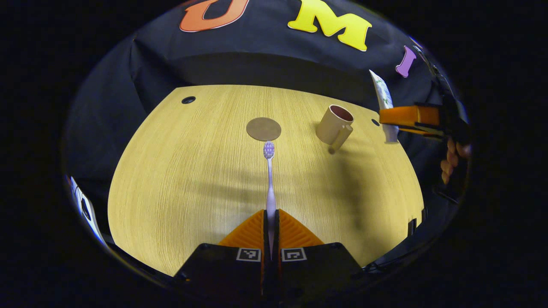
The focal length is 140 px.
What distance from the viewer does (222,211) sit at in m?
0.20

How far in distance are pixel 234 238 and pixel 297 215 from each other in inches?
6.19

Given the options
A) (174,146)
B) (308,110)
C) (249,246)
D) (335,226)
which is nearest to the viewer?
(249,246)

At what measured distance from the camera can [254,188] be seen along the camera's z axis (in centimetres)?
23.4

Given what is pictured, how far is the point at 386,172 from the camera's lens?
31.3cm

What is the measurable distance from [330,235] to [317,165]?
17.0 centimetres

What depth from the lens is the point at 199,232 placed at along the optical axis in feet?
0.54

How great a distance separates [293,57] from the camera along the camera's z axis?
393 millimetres

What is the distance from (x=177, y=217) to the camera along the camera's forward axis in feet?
0.55

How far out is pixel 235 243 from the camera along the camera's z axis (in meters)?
0.08

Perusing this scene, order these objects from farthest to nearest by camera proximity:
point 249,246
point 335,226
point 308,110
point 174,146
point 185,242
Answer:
1. point 308,110
2. point 174,146
3. point 335,226
4. point 185,242
5. point 249,246

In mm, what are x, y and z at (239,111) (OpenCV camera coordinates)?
(-100, -146, 365)

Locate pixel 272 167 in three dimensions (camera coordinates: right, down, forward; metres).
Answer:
(-0.001, 0.026, 0.268)

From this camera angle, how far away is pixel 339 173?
283 mm

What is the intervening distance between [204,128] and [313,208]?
321 millimetres

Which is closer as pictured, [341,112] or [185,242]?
[185,242]

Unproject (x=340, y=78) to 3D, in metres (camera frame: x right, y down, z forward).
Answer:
(0.302, -0.395, 0.463)

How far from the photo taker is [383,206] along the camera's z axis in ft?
0.79

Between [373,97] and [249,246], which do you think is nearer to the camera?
[249,246]

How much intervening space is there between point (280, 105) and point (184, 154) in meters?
0.33

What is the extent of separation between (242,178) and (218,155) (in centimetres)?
7.8

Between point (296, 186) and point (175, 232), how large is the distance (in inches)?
9.85

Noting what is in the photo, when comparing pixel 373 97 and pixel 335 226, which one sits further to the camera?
pixel 373 97
